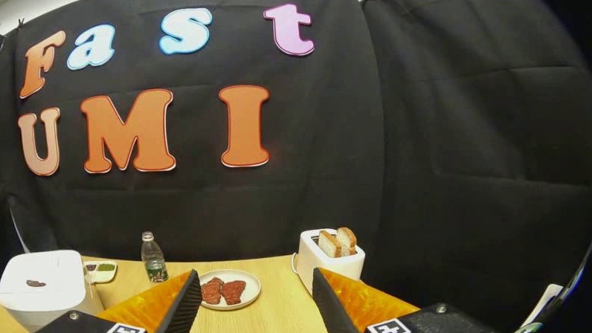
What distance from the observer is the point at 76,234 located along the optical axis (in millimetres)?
640

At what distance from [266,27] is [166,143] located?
62.6 centimetres

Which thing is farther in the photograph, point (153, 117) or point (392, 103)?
point (392, 103)

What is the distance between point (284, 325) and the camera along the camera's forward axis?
0.448m

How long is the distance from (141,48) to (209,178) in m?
0.624

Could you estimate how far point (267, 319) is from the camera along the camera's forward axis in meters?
0.473

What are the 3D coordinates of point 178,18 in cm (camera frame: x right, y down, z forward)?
(-41.4, -65.2, 66.1)

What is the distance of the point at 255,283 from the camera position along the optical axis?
2.031 feet

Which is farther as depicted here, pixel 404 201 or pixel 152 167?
pixel 404 201

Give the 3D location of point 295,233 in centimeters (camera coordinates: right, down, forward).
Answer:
(0.5, 29.8, 91.3)

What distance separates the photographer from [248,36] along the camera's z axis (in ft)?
2.477

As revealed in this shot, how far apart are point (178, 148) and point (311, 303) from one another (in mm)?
693

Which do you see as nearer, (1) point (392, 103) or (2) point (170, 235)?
(2) point (170, 235)

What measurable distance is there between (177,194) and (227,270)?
348mm

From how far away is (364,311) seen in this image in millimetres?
90

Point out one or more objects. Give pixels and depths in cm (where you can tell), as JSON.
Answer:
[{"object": "closed white rice cooker", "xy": [42, 286]}, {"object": "table", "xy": [288, 325], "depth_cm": 45.1}]

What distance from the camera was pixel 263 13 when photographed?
0.756m

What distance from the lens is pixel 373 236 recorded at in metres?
1.013
